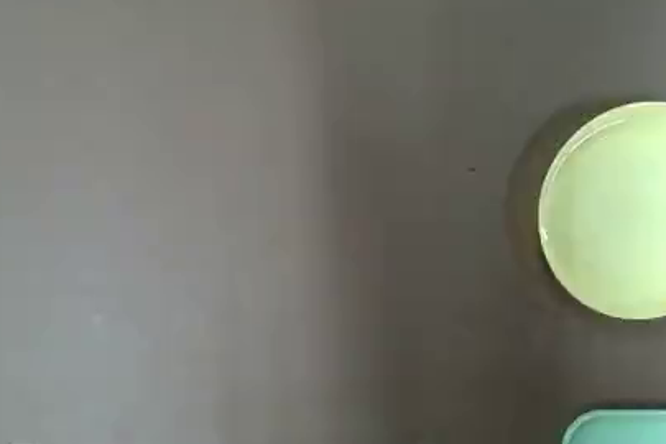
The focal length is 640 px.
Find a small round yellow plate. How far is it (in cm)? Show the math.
Pixel: (647, 191)
Opposite edges: (645, 102), (645, 318)
Size in pixels = 318 − 102 = 216 px
Actual size ≈ 18.5 cm
Depth = focal length × actual size / size in pixels = 640 × 18.5 / 216 = 54.8 cm
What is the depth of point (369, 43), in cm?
53.9
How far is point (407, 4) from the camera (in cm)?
53.6
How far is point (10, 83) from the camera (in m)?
0.535
